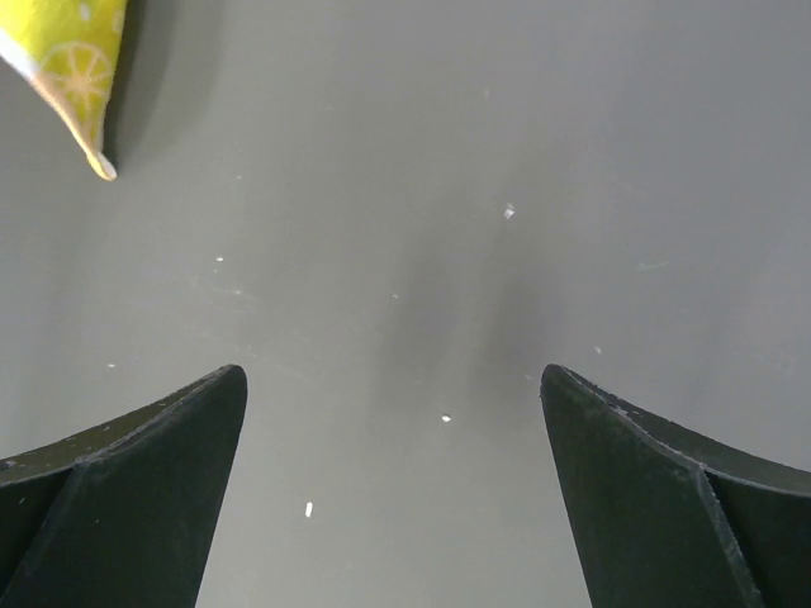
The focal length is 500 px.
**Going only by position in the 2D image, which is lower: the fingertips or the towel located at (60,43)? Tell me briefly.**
The fingertips are lower in the 2D image.

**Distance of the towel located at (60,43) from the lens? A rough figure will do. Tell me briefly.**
It's roughly 25cm from the lens.

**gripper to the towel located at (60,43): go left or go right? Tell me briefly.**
Hmm, left.

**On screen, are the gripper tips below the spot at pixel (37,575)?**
No.

